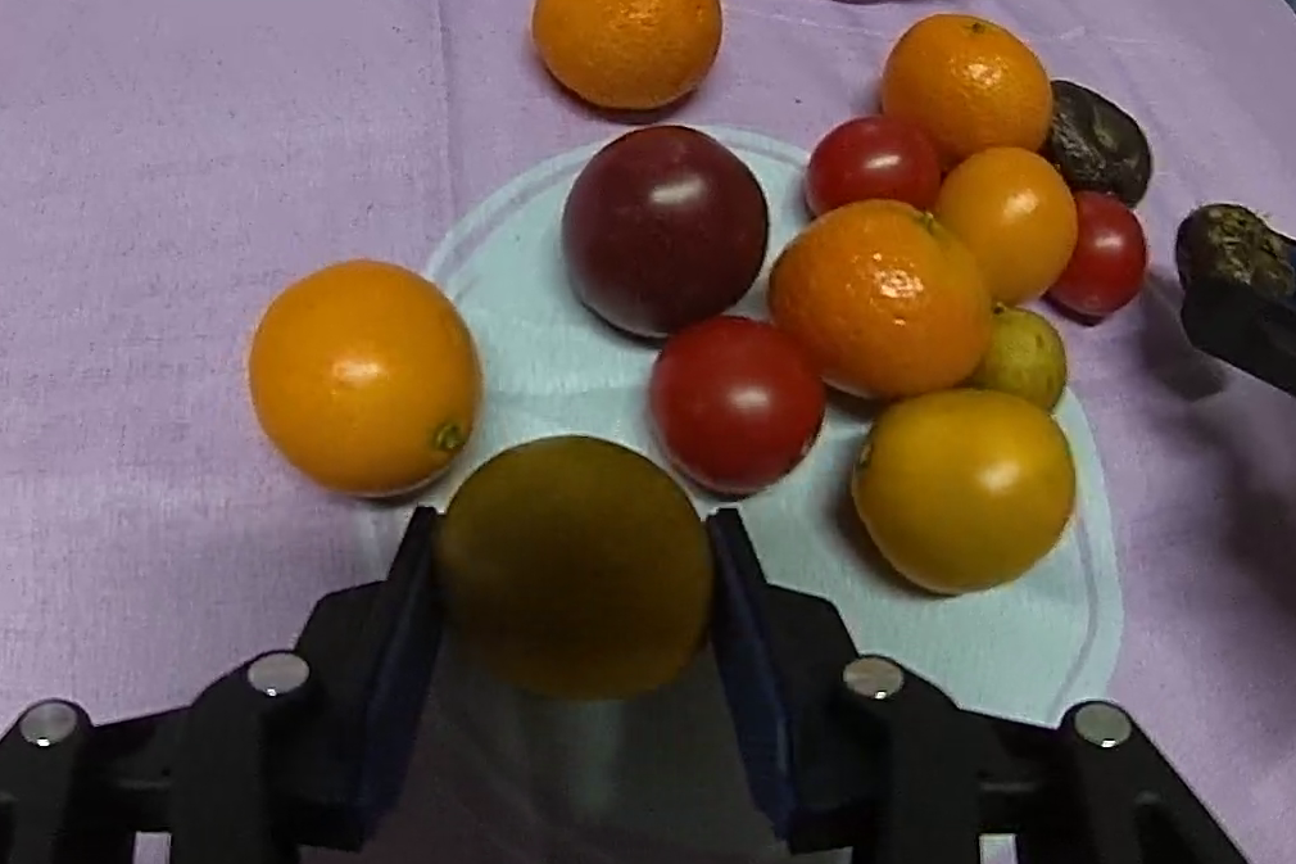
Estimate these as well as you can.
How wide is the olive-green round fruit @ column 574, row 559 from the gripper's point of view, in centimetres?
4
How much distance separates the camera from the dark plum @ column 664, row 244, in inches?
5
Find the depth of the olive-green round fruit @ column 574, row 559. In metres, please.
0.10
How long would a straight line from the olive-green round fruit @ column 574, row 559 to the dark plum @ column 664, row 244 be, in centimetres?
6
